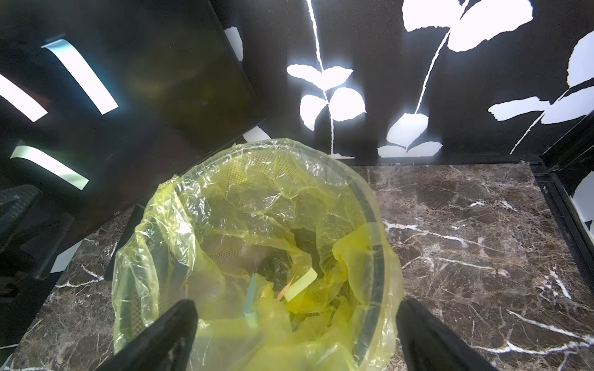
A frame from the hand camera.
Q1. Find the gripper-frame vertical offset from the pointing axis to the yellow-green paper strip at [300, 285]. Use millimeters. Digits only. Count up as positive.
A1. -214

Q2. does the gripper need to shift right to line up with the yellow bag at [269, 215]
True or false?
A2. false

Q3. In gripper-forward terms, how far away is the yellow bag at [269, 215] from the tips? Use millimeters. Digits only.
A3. 221

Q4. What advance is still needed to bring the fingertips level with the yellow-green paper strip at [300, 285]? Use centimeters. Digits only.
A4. 19.6

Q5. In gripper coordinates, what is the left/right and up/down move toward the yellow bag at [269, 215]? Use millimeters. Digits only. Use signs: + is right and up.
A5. [-42, -96]

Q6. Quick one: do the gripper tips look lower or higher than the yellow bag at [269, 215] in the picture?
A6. lower

